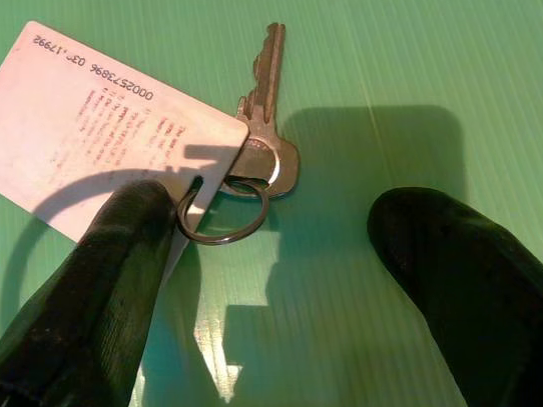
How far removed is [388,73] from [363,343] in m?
0.08

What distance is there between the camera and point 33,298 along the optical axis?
6.3 cm

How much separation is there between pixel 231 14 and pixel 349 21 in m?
0.04

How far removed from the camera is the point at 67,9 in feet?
0.43

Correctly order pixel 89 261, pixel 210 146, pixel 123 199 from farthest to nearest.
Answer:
pixel 210 146 > pixel 123 199 > pixel 89 261

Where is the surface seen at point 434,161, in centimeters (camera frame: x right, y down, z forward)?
(4.5, -1.2, 11.3)

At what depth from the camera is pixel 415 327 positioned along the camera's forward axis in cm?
10.3

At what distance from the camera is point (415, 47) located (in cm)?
12.1

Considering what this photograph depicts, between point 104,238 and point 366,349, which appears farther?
point 366,349

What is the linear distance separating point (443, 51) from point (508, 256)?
0.240 ft

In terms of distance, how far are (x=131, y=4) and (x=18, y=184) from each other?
0.07 m

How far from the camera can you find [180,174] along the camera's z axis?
0.11 metres

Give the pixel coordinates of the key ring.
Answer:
(224, 214)

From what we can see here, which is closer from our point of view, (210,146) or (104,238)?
(104,238)

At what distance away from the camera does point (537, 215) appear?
0.11 meters

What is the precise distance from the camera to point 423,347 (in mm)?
101

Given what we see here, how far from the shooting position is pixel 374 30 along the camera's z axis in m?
0.12

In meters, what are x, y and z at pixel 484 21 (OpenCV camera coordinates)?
(0.063, -0.054, 0.121)
